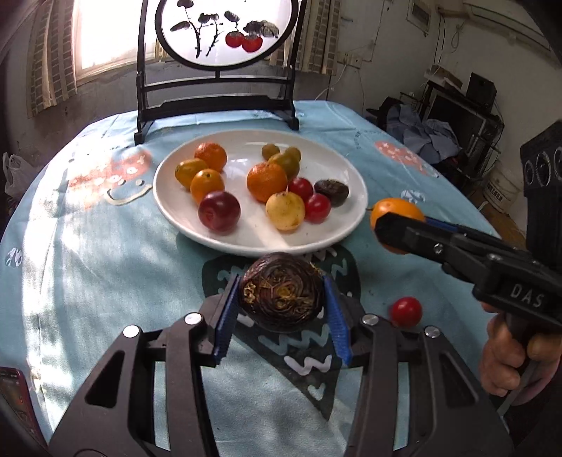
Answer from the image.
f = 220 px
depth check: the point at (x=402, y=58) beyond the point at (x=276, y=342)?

Yes.

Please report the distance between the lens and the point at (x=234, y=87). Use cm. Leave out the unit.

91.9

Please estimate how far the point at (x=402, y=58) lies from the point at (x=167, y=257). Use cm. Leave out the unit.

168.3

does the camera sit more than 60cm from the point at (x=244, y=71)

Yes.

